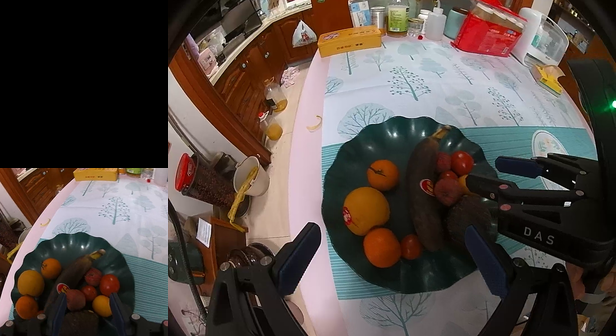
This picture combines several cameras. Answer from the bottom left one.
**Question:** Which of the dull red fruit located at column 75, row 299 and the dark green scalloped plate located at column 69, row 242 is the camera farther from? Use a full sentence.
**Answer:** Looking at the dull red fruit located at column 75, row 299 and the dark green scalloped plate located at column 69, row 242, the one further back is the dark green scalloped plate.

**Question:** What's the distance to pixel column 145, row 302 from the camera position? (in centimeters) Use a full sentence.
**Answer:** The range from the camera to pixel column 145, row 302 is 16.3 cm.

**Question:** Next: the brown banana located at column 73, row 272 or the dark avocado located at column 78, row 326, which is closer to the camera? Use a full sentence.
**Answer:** The nearer to the camera, of the brown banana located at column 73, row 272 and the dark avocado located at column 78, row 326, is the dark avocado.

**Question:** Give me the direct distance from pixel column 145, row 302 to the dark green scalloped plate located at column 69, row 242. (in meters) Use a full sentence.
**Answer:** The dark green scalloped plate located at column 69, row 242 lies at a distance from pixel column 145, row 302 of about 0.189 m.

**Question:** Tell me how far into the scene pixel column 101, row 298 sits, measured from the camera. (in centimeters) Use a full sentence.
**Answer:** Seen from the camera, pixel column 101, row 298 lies at a depth of 15.6 cm.

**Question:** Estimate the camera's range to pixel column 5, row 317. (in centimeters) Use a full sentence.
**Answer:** In this image, the depth of pixel column 5, row 317 is roughly 19.2 cm.

